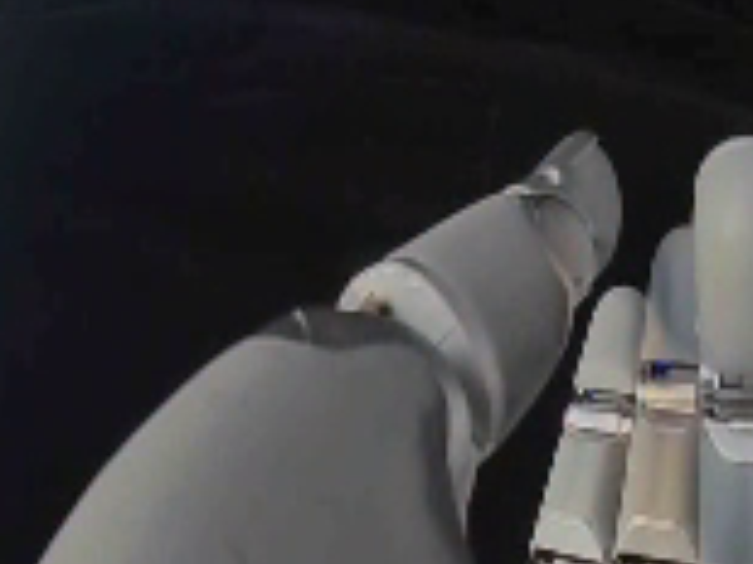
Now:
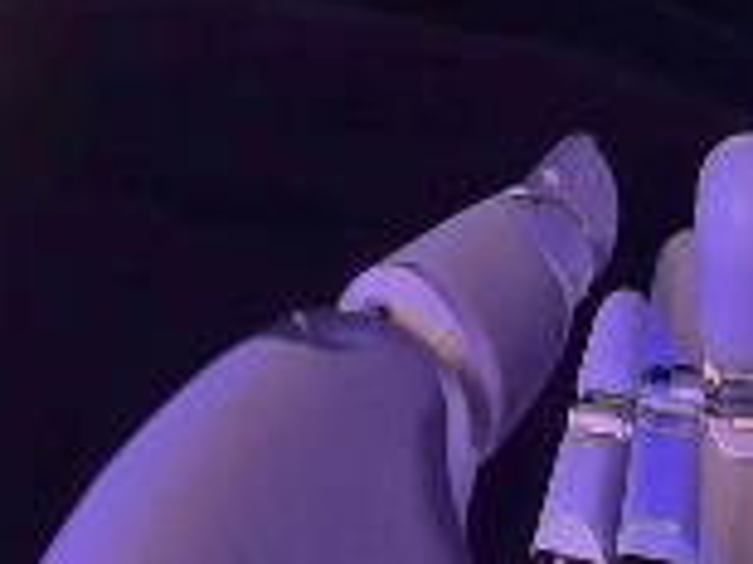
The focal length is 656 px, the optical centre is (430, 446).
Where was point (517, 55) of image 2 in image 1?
[535, 61]
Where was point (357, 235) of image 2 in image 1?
[363, 245]
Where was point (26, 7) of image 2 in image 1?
[35, 23]
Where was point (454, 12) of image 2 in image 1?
[469, 18]
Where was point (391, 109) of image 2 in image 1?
[406, 119]
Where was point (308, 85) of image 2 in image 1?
[321, 96]
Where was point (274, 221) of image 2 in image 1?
[287, 237]
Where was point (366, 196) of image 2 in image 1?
[382, 210]
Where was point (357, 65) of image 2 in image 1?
[370, 75]
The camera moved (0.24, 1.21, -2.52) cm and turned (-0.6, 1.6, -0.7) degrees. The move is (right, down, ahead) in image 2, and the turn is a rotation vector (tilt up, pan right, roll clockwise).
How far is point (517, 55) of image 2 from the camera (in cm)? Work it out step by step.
In image 1: (535, 61)
Lens distortion: too large to triangulate
Estimated depth ≈ 81.6 cm
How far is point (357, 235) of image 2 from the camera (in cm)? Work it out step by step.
In image 1: (363, 245)
Lens distortion: too large to triangulate
Estimated depth ≈ 76.4 cm
